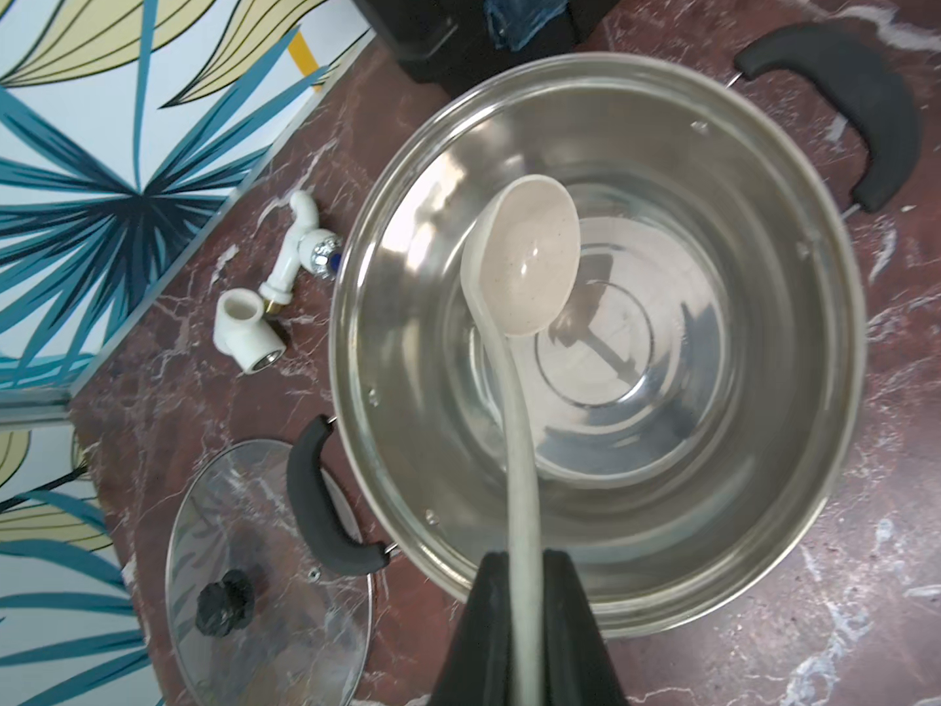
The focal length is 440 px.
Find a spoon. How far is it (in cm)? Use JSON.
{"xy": [522, 248], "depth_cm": 25.8}
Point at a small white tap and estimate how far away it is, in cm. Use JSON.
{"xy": [312, 245], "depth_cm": 37.6}
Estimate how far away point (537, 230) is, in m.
0.257
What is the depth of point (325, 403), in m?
0.398
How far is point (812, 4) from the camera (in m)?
0.296
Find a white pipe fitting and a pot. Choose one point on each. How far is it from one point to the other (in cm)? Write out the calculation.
White pipe fitting: at (247, 338), depth: about 38.4 cm
Pot: at (692, 374), depth: about 29.8 cm
Gap across the image: about 35.6 cm
Depth gap = 38.4 - 29.8 = 8.6 cm
Total distance = sqrt(gap across the image^2 + depth gap^2) = sqrt(35.6^2 + 8.6^2) = 36.6 cm
